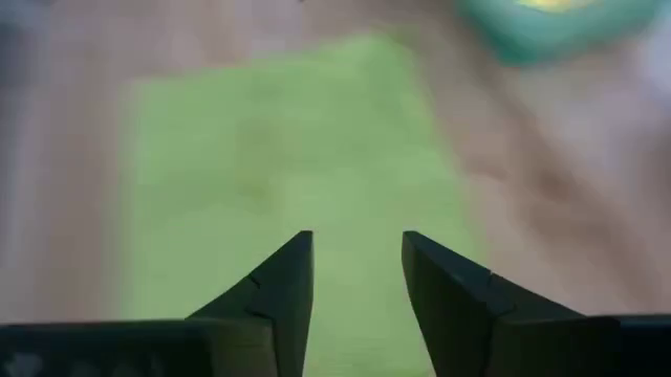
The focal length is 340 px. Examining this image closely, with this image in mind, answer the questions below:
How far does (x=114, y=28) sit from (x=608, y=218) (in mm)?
527

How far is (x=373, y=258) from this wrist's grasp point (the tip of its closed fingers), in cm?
14.6

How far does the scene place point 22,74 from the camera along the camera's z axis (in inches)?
15.44

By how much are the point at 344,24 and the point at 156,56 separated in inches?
8.17

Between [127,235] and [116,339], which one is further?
[127,235]

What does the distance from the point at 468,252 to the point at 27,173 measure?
40.8 cm

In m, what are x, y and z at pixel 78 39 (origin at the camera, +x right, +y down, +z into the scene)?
(-0.306, -0.179, 0.405)

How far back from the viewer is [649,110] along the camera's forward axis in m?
0.264

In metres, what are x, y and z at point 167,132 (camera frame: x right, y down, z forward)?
(-0.159, -0.054, 0.326)

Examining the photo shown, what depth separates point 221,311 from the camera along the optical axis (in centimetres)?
5.8

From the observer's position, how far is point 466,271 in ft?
0.255

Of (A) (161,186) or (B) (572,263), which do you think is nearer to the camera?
(B) (572,263)

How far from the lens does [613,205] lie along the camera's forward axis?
240mm

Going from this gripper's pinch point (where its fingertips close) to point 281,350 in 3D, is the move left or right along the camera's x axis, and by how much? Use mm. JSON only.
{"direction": "left", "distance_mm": 20}

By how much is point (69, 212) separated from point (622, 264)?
0.438 metres

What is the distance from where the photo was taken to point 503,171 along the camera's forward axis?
0.262 m

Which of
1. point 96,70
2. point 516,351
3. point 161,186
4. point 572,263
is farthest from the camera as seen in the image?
point 96,70

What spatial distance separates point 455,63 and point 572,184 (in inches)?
5.61

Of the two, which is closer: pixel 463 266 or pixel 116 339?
pixel 116 339

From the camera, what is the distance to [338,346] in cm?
23.0

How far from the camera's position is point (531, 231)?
9.49 inches

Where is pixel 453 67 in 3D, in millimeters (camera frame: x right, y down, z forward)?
(109, -110, 308)

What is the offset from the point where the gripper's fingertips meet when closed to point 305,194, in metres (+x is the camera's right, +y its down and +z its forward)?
(-0.033, -0.014, 0.170)

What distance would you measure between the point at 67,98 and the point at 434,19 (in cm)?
39.5

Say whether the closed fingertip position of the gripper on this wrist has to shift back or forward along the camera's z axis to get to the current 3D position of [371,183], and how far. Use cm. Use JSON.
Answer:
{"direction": "forward", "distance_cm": 16.5}

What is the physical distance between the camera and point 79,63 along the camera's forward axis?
387mm

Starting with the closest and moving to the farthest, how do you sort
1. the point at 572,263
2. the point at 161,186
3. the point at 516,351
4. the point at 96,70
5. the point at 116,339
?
the point at 116,339, the point at 516,351, the point at 572,263, the point at 161,186, the point at 96,70
